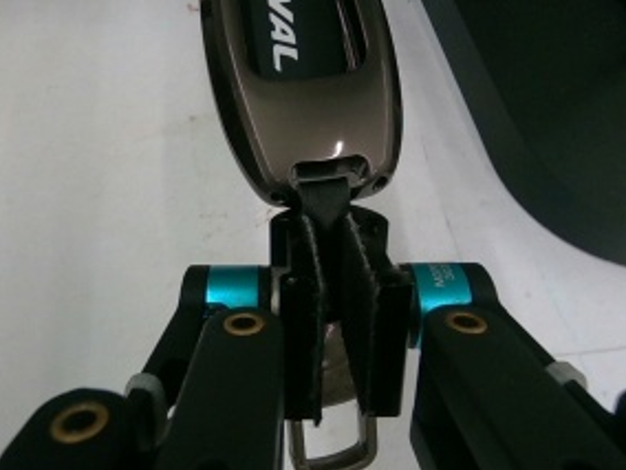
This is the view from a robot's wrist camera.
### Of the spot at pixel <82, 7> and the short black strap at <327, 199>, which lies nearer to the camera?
the short black strap at <327, 199>

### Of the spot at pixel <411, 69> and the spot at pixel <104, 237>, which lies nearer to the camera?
the spot at pixel <104, 237>

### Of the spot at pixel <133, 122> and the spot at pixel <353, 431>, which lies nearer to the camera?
the spot at pixel <353, 431>

